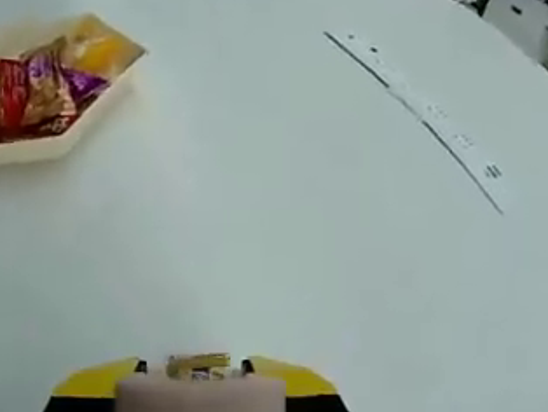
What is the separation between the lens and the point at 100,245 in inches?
7.42

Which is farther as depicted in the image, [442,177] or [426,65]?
[426,65]

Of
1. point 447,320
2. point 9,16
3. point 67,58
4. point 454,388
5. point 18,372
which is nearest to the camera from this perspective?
point 18,372

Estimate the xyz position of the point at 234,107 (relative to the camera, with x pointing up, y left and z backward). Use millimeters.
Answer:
(80, 30, -289)

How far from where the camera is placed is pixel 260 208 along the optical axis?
228 millimetres

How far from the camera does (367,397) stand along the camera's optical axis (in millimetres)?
167

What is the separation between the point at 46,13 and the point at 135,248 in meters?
0.395

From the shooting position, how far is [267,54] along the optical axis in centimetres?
35.7

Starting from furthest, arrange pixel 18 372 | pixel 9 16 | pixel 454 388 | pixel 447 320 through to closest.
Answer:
pixel 9 16, pixel 447 320, pixel 454 388, pixel 18 372

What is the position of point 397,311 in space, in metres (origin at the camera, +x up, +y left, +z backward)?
(-0.060, -0.074, -0.202)

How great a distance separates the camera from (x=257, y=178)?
244 millimetres

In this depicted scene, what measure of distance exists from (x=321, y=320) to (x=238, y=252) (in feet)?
0.198

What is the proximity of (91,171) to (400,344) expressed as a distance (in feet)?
0.718

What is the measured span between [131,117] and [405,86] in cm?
28.6

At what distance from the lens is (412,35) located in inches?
19.32

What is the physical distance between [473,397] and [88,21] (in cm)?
43.3

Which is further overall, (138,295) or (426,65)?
(426,65)

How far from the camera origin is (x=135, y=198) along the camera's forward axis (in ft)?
0.702

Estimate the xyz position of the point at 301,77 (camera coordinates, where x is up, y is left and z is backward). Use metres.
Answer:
(0.122, -0.029, -0.338)

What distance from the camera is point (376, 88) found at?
0.355 m

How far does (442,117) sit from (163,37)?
0.304 m

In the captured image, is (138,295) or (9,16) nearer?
(138,295)

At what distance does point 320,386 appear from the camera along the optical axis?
9.3 cm
